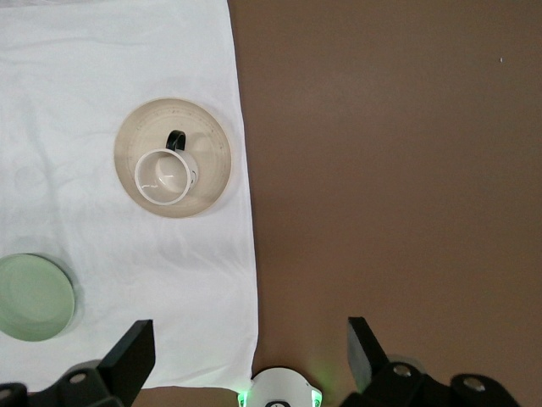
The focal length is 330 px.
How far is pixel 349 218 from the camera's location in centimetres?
65.3

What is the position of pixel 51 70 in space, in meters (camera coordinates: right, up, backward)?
(-0.423, 0.256, -0.619)

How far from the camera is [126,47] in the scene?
0.605 m

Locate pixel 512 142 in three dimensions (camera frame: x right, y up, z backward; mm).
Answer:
(452, 117, -612)

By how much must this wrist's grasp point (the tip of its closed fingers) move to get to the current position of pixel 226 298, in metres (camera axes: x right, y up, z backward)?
(-0.088, -0.139, -0.529)

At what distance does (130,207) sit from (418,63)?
618mm

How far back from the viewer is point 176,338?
0.713 meters

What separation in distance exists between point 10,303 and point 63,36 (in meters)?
0.570

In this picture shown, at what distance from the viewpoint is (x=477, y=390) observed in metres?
0.092

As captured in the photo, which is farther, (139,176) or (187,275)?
(187,275)

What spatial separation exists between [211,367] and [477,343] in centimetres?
57.9

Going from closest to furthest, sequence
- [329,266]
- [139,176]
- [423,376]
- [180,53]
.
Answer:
1. [423,376]
2. [139,176]
3. [180,53]
4. [329,266]

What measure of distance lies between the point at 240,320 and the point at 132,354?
1.989 feet

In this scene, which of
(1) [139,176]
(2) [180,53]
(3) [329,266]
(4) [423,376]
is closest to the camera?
(4) [423,376]

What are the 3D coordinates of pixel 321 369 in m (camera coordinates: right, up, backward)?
(0.107, -0.365, -0.723)

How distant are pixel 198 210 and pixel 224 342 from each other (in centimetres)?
30.1

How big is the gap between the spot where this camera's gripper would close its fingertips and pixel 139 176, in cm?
47.1

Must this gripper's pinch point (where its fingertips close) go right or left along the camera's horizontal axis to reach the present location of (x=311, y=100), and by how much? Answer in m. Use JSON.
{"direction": "right", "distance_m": 0.082}

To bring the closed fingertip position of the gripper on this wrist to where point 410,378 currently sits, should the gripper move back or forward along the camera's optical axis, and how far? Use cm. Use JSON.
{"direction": "back", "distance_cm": 6.4}

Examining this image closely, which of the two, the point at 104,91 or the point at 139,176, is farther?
the point at 104,91

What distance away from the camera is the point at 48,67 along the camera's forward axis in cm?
61.8

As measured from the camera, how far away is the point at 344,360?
2.350ft

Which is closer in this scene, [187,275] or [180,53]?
[180,53]

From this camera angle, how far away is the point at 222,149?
0.628 m

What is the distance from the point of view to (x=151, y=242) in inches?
26.61

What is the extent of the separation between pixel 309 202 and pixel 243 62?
0.956ft

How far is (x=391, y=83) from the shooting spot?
60.1 cm
